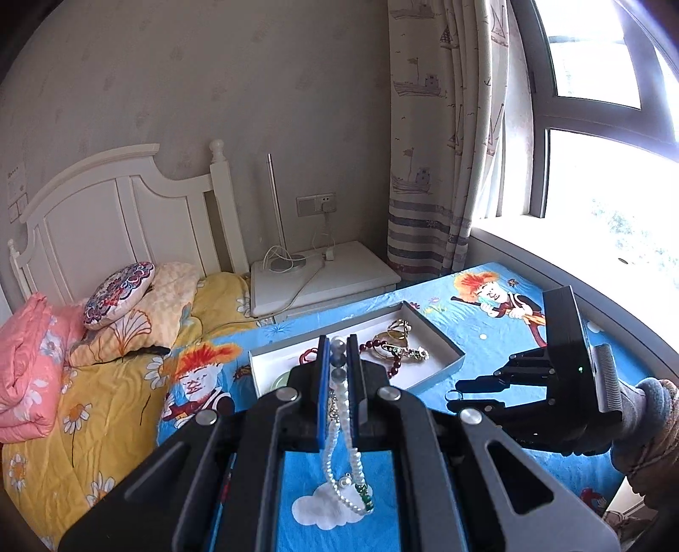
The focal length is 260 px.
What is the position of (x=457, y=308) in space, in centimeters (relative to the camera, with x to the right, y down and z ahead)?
(23.8, 5.7, 48.7)

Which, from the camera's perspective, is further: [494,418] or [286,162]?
[286,162]

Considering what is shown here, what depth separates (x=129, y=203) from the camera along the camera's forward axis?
31.56 inches

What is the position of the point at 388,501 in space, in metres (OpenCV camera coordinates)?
(0.053, 0.235, 0.200)

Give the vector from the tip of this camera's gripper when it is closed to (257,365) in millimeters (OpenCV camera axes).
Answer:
(-128, 101, 254)

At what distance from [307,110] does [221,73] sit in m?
0.413

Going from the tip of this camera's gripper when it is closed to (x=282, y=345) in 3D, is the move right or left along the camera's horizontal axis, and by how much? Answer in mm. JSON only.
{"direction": "left", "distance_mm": 90}

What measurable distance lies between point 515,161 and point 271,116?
0.960 m

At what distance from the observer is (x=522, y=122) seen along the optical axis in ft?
2.172

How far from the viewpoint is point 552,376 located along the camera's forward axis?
17.2 cm

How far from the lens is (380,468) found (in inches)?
9.39

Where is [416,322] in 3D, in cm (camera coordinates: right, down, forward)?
(13.7, 7.5, 44.2)

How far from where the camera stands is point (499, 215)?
0.814 meters

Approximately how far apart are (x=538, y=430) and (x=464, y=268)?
72.5 centimetres

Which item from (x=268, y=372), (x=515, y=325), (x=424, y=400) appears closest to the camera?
(x=424, y=400)

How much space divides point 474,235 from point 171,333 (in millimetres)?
994

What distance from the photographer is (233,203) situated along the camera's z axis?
958mm

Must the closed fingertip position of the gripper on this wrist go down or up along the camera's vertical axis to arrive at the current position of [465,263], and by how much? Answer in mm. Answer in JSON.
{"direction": "up", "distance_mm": 88}

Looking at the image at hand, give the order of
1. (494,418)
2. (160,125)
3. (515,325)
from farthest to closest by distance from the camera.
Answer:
(160,125)
(515,325)
(494,418)

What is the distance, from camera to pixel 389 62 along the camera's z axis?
888 mm

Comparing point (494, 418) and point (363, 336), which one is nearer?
point (494, 418)

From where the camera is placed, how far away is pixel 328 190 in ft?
3.630

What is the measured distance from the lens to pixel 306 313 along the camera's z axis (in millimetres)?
849

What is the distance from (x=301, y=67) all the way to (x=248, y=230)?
0.751 meters

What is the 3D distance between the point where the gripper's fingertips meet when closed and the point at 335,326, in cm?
30.7

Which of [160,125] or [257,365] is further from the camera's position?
[160,125]

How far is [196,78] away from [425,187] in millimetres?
1021
